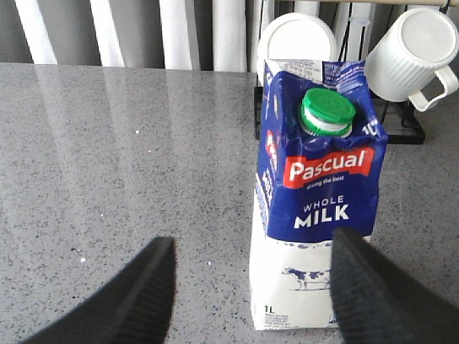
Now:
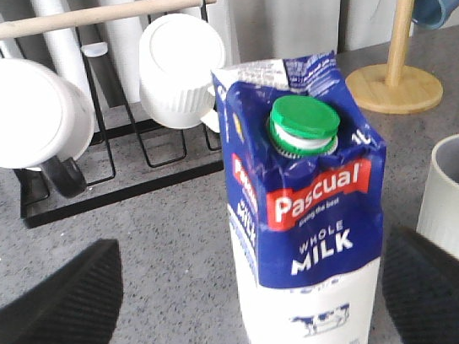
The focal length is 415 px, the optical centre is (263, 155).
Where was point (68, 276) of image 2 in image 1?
on the gripper
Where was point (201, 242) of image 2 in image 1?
[386, 189]
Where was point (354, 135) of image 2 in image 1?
moved
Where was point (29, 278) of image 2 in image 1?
hidden
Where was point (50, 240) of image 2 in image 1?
hidden
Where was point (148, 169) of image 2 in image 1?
hidden
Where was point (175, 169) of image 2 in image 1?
hidden
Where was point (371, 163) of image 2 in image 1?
moved
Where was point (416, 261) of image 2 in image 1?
on the gripper
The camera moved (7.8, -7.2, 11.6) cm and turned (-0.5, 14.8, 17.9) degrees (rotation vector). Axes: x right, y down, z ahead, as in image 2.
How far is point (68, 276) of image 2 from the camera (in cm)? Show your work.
In image 1: it moves with the camera, so can't triangulate
Depth by eye ≈ 8.9 cm
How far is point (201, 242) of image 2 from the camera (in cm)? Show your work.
In image 1: (386, 189)
Lens distortion: small
Without the rotation = (386, 189) rotated by (0.5, -14.8, -17.9) degrees = (281, 162)
Shift in x = 281 − 201 = 80 px
Pixels from centre = 281 − 263 = 18 px
Depth = (focal length × move right − pixels from centre × move ahead) / shift = (415 × 7.8 − 18 × 11.6) / 80 = (3237 − 208.8) / 80 = 3028.2 / 80 = 37.9 cm
